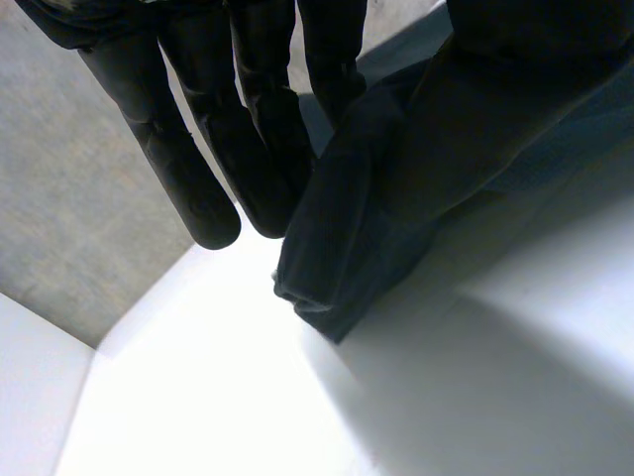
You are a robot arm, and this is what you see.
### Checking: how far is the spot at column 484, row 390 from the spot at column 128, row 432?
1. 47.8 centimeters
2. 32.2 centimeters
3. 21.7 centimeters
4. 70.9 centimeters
2.

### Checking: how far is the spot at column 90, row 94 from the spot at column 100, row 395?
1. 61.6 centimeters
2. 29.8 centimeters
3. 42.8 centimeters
3.

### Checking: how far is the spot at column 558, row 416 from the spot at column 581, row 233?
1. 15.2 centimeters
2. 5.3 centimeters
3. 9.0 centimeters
3.

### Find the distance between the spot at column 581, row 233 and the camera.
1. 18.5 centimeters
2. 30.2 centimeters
1.

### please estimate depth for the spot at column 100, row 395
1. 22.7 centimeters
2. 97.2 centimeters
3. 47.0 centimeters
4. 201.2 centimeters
3.

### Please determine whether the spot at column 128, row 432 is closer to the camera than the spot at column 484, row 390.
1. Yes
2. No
2.

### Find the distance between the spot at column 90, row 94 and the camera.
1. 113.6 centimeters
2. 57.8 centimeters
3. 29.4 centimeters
2.

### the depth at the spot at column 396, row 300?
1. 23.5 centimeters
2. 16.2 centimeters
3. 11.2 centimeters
1.

